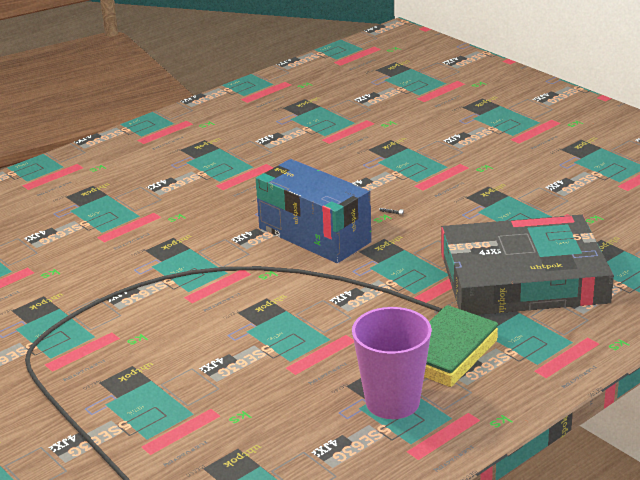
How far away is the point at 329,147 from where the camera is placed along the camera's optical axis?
1892 mm

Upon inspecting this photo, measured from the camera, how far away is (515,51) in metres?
2.109

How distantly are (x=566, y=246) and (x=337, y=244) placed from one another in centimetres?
27.5

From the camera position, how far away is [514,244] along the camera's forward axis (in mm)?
1576

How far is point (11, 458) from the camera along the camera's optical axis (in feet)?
4.410

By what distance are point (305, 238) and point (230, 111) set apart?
41.9cm

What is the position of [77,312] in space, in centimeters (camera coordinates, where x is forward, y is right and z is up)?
(155.5, -28.5, -8.5)

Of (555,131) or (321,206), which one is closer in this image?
(321,206)

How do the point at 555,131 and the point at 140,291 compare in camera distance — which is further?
the point at 555,131

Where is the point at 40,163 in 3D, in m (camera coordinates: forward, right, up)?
(1.886, -0.398, 0.109)

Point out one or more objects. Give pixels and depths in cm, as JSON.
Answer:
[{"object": "box", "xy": [314, 210], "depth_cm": 161.6}]

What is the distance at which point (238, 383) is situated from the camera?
143.4cm

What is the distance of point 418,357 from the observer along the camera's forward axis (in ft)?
4.363

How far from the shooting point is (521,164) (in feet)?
5.992

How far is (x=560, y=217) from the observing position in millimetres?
1624

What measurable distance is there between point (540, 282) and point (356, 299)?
0.216 m

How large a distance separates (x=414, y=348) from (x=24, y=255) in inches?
23.46

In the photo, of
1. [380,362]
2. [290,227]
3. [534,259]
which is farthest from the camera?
[290,227]
